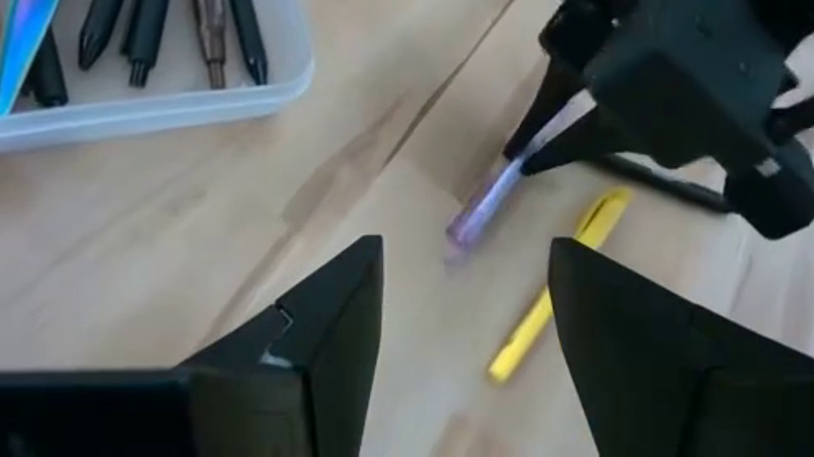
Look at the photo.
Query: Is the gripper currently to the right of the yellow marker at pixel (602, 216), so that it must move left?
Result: no
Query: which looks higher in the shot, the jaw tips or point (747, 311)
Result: The jaw tips are higher in the shot.
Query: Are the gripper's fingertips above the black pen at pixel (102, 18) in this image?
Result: No.
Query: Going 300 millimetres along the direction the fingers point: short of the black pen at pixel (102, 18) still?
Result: no
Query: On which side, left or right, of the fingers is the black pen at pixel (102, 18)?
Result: Going by the photo, left.
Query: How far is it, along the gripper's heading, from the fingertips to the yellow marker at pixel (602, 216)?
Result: Roughly 6.7 inches.
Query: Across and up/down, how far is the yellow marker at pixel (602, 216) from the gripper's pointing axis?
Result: The gripper should go 3.6 inches right and 2.8 inches down.
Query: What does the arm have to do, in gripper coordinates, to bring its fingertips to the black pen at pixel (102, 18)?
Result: The TCP reaches the black pen at pixel (102, 18) after a tool-frame translation of 5.2 inches left, 1.5 inches up and 4.5 inches forward.
